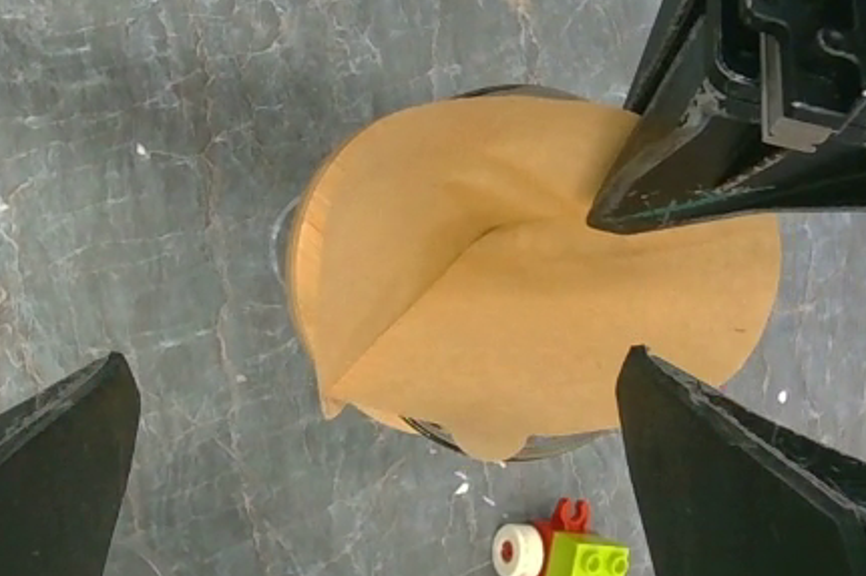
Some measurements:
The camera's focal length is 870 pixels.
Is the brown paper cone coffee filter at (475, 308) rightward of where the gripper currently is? yes
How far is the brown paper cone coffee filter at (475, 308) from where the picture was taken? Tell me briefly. 22.9 cm from the camera.
